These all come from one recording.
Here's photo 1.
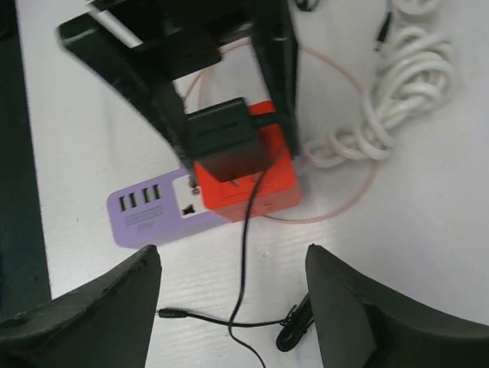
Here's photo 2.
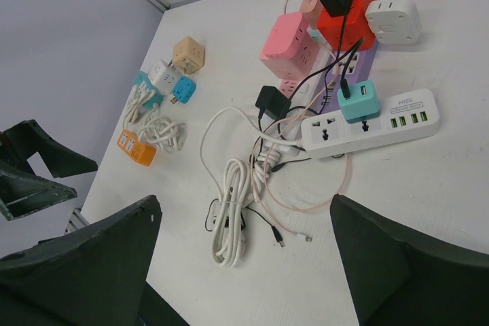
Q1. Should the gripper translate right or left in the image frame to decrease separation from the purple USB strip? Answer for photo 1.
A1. left

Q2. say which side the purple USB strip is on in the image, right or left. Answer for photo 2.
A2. right

